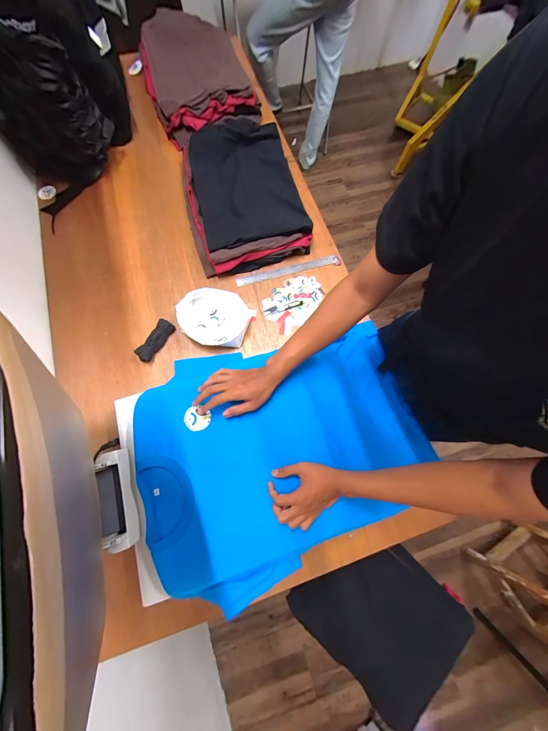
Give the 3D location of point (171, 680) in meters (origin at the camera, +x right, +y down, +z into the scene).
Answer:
(-0.548, 1.676, 1.305)

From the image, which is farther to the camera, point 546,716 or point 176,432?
point 546,716

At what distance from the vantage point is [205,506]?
507 mm

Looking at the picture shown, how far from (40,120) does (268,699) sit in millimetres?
2310

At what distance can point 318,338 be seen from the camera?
0.473m

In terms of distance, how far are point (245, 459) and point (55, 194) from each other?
1064 millimetres

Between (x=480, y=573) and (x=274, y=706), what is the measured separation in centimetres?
114.5

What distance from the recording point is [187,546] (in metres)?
0.478

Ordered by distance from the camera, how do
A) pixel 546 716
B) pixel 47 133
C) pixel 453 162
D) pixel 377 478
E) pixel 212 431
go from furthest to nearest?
1. pixel 546 716
2. pixel 47 133
3. pixel 212 431
4. pixel 377 478
5. pixel 453 162

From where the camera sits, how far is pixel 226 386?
1.691ft

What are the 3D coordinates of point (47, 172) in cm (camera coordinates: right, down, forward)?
(-73.9, -63.1, 79.9)

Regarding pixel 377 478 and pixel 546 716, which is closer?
pixel 377 478

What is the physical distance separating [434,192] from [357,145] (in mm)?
2591

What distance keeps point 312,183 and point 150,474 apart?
2.263 metres

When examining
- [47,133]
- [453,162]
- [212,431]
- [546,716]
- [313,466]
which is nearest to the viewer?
[453,162]

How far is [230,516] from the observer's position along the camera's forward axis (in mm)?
508

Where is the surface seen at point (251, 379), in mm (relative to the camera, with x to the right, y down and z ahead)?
(-48, 29, 526)

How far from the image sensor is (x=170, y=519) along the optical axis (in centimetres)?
49.0

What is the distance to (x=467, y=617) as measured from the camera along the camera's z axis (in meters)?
0.713

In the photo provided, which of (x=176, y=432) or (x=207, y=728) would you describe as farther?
(x=207, y=728)

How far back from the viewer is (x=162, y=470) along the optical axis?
514 millimetres

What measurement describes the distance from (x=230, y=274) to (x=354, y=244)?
1.330 meters

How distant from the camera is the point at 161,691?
127.3 cm
